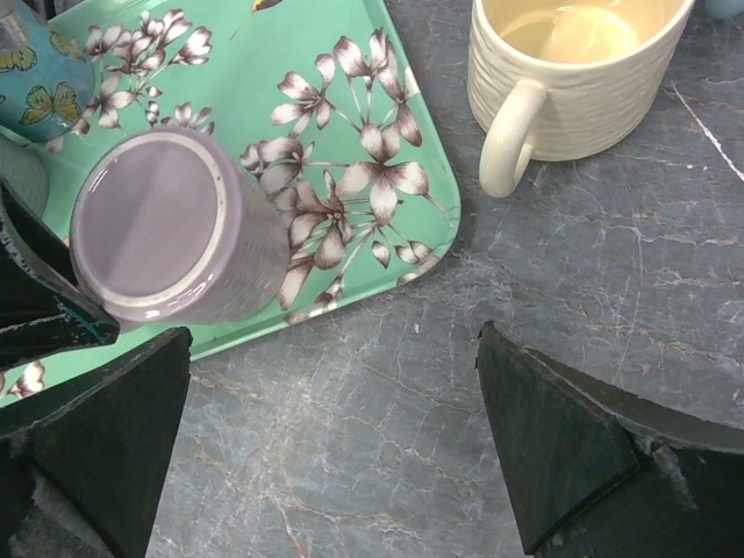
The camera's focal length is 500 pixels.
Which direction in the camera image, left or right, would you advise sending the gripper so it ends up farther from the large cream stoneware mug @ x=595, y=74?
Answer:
Left
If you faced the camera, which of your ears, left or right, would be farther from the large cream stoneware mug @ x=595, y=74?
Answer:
Right
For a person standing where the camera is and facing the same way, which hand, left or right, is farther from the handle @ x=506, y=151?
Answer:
Left
